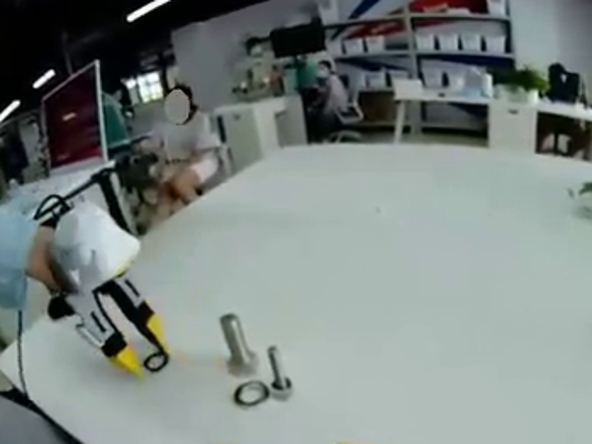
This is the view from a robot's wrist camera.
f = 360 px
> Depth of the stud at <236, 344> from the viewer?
339 millimetres
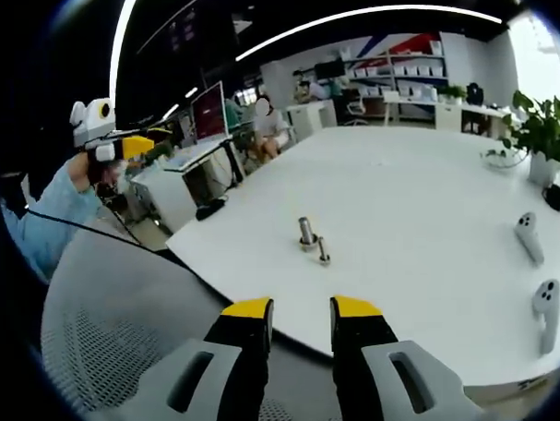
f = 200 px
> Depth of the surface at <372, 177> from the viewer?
525 millimetres
